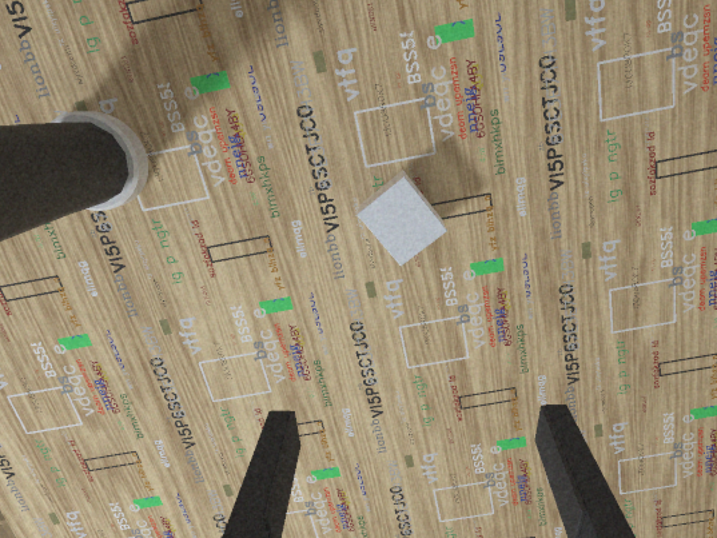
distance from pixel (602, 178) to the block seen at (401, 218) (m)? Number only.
0.205

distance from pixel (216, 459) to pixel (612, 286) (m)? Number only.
0.491

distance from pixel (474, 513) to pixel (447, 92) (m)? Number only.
0.498

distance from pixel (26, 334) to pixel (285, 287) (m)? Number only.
0.287

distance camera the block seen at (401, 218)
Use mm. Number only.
393

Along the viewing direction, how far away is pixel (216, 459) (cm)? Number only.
55.6

